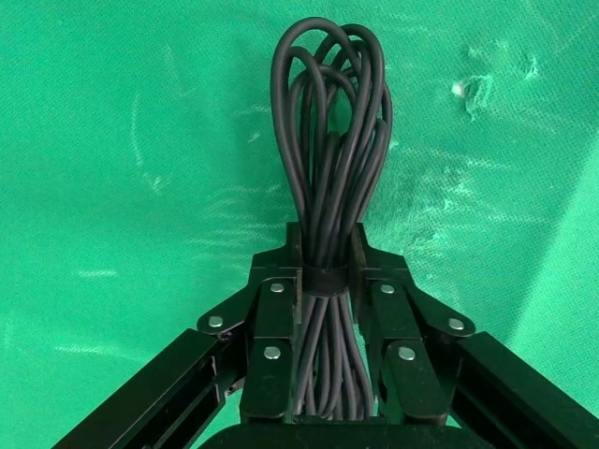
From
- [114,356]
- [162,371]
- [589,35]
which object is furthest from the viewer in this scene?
[114,356]

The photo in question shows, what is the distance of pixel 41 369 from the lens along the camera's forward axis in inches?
8.24

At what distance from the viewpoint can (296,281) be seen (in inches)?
5.02

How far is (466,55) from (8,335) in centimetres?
24.9

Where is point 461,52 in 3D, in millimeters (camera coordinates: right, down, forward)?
(63, -66, 156)

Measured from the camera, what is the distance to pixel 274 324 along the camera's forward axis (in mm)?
105

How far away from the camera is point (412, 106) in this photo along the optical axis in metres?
0.163

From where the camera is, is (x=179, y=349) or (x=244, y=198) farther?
(x=244, y=198)

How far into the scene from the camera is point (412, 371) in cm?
8.8

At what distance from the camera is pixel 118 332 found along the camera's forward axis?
20.0 centimetres

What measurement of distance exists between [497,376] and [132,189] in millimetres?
157

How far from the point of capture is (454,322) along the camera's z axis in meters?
0.109

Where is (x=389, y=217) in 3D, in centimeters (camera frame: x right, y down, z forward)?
(3.9, -0.3, 17.6)

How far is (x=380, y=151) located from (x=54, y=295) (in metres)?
0.168

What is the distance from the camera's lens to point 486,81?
15.9 cm

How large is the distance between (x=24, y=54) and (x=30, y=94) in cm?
1.5

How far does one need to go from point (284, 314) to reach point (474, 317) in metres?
0.115

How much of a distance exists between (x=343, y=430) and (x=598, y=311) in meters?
0.170

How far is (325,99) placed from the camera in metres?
0.146

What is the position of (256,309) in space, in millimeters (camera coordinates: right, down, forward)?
(-12, 25, 118)

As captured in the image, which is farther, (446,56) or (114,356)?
(114,356)

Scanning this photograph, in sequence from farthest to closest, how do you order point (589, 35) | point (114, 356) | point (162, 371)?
point (114, 356) > point (589, 35) > point (162, 371)

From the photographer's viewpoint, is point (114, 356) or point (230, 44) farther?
point (114, 356)
